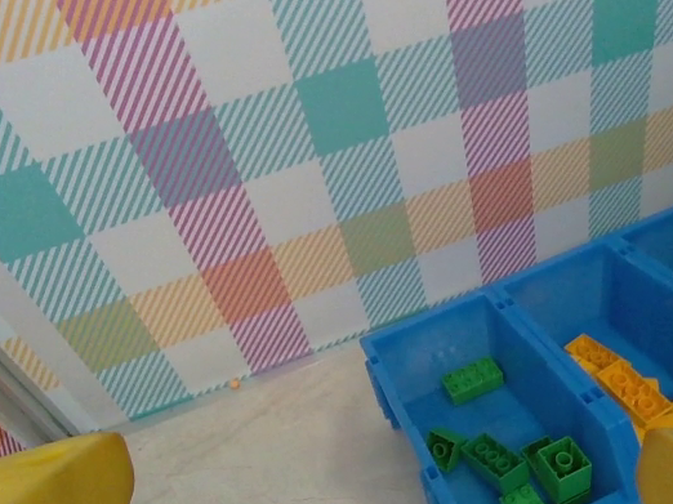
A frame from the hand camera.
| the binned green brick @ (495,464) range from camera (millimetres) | 473 |
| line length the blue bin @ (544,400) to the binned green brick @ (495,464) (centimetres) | 7.7 |
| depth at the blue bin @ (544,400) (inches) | 19.0 |
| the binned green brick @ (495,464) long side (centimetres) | 6.5 |
